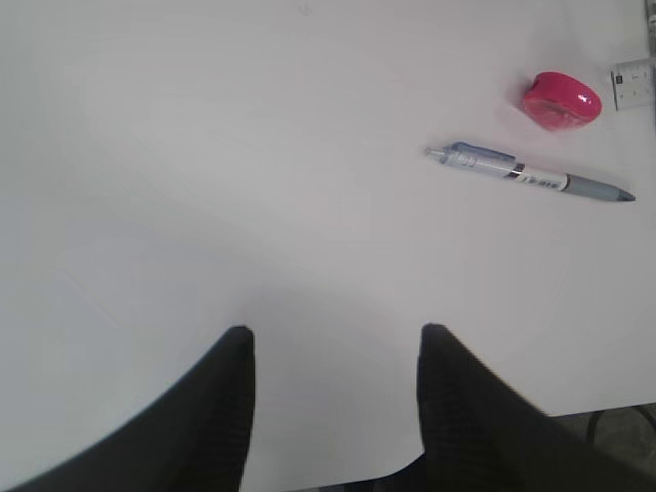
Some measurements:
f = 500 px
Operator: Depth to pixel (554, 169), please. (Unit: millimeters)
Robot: 329 mm
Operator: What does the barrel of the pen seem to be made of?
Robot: It seems to be made of plastic.
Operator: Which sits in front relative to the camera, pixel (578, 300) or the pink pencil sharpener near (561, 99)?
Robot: the pink pencil sharpener near (561, 99)
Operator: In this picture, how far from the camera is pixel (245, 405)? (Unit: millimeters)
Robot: 107 mm
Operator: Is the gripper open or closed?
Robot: Open
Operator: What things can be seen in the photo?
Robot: A pen, a small round pinkish-red object and part of a metallic item with dark markings are on a white surface, with two dark gripper fingers in front.
